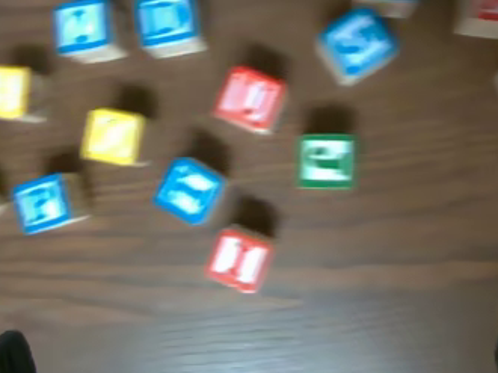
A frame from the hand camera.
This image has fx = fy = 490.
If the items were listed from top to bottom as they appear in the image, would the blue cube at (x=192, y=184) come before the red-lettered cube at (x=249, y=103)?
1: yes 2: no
2
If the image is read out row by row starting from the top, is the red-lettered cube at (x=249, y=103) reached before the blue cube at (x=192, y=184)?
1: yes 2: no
1
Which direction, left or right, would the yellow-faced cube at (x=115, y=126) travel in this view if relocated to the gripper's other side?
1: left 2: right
2
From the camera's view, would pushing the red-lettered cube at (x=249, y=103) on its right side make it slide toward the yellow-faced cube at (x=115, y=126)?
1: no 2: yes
2
